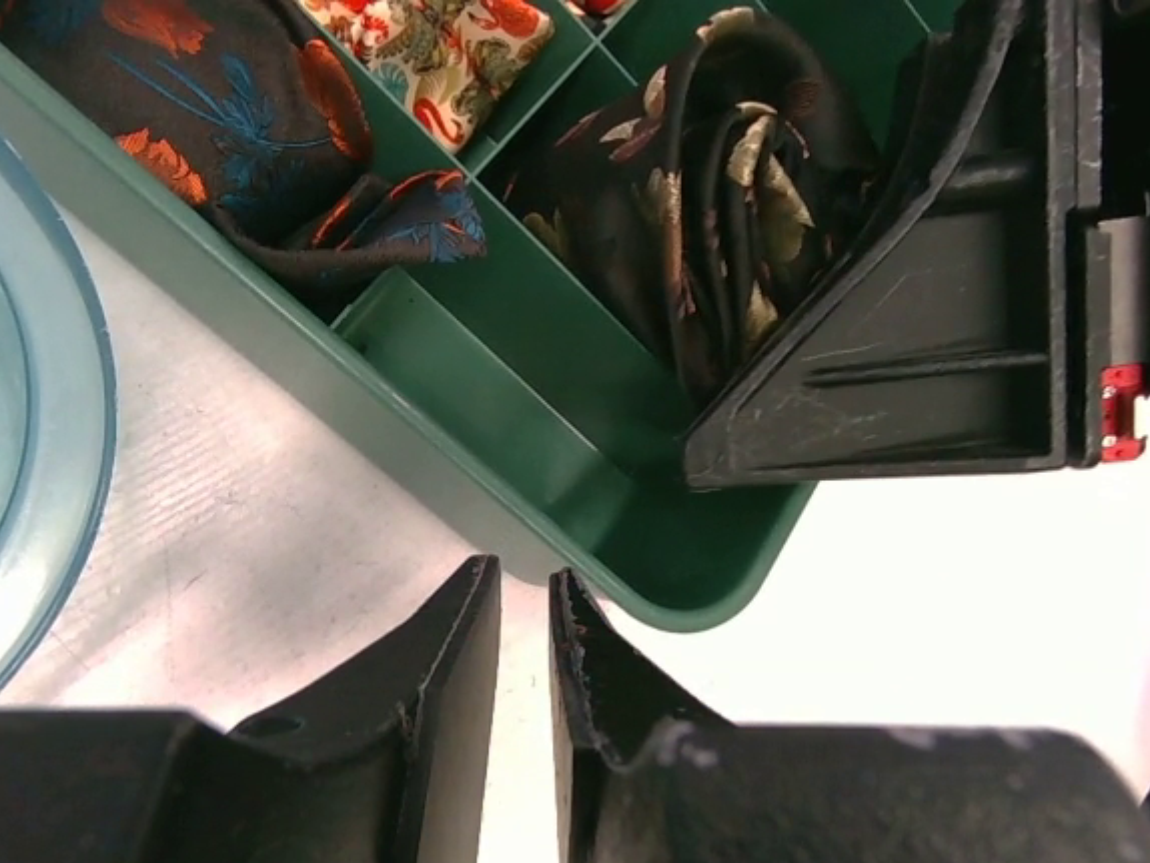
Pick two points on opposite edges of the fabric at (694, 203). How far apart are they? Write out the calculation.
True size: about 7.5 cm
Opposite edges: (598, 297), (828, 73)
Size in the image = sqrt((828 - 598)^2 + (297 - 73)^2) = 321 px
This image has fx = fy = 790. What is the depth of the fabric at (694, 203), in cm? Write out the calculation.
Depth = focal length * true size / size in the image = 790 * 7.5 / 321 = 18.5 cm
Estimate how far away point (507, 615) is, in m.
0.260
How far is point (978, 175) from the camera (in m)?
0.158
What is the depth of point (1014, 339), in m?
0.169
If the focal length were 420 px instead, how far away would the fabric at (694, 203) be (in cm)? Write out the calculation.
Depth = focal length * true size / size in the image = 420 * 7.5 / 321 = 9.8 cm
